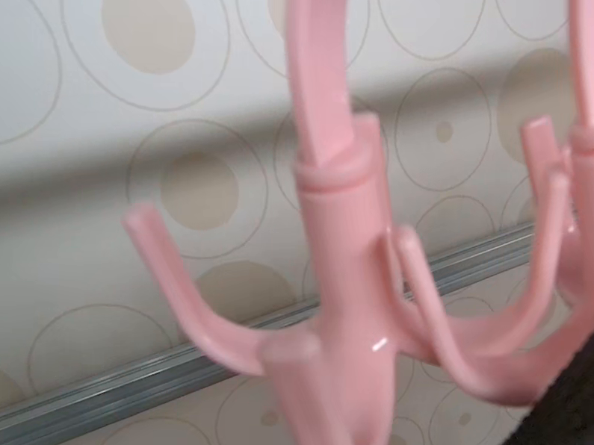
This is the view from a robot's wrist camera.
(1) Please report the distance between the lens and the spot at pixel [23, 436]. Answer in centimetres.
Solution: 42.7 centimetres
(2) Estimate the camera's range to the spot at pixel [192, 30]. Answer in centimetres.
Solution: 40.6 centimetres
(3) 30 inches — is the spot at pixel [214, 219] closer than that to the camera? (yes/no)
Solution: yes
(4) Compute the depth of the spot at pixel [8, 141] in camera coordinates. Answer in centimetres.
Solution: 39.6 centimetres
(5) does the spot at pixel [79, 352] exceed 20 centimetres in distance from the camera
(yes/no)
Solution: yes
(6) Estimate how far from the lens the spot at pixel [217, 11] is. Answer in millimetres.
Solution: 406 millimetres
